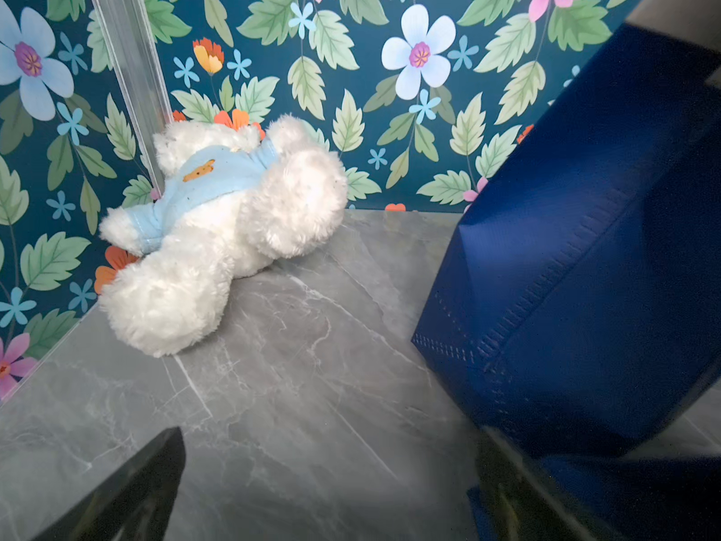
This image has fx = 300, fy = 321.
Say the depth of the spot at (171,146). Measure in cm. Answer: Measured from the camera, the spot at (171,146) is 31.3 cm away.
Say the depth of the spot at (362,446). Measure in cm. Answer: Measured from the camera, the spot at (362,446) is 19.5 cm away.
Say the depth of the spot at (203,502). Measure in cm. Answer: Measured from the camera, the spot at (203,502) is 16.3 cm away.
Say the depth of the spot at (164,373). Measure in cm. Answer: Measured from the camera, the spot at (164,373) is 22.2 cm away.
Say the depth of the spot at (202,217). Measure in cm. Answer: Measured from the camera, the spot at (202,217) is 25.7 cm away.
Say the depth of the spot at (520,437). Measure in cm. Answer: Measured from the camera, the spot at (520,437) is 18.1 cm away.
